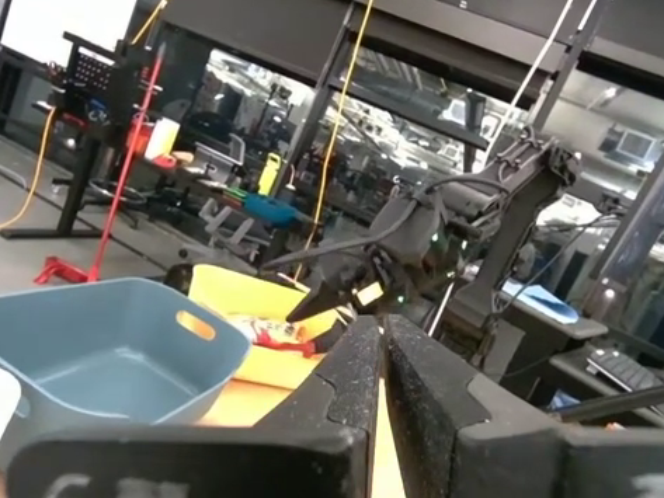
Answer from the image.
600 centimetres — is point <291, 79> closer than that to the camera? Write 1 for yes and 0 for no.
1

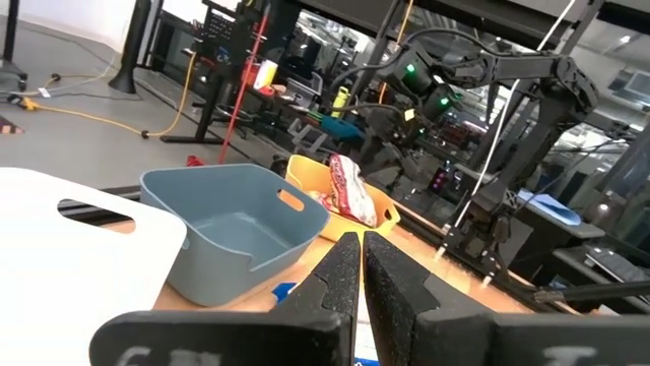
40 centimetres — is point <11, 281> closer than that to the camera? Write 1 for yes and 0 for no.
1

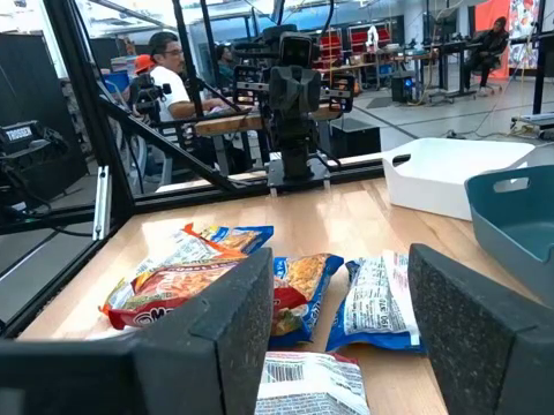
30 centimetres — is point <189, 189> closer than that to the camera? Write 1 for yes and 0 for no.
0

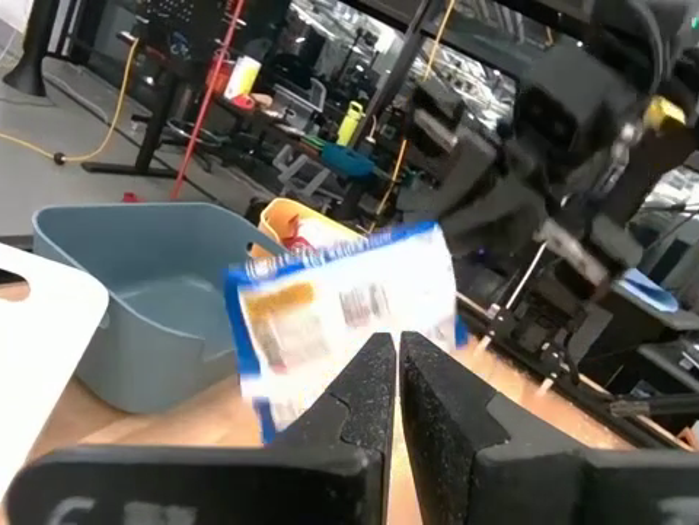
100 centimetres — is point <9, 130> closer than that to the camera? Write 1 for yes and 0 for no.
0

